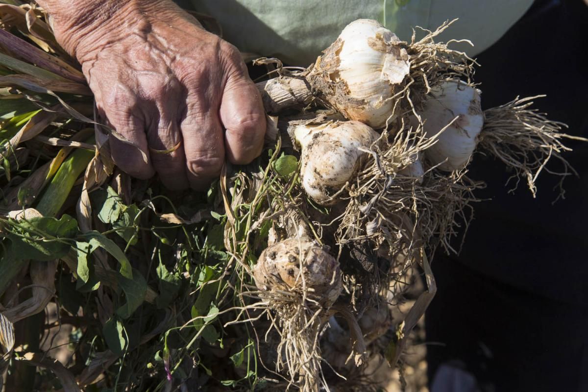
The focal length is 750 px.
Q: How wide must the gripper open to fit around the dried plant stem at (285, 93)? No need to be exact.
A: Approximately 2 cm.
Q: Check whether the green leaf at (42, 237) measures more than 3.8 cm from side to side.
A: No.
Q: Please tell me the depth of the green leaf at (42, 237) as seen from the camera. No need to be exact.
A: Approximately 41 cm.
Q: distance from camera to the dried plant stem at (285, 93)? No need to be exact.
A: Approximately 46 cm.
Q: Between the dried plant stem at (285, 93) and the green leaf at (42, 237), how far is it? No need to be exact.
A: Approximately 16 cm.
